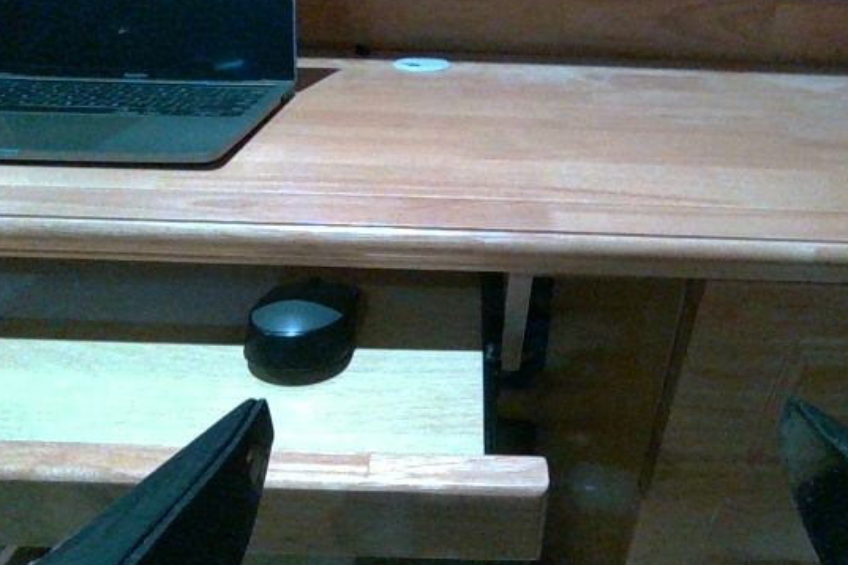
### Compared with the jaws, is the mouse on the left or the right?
left

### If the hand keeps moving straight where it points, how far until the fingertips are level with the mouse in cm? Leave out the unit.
20

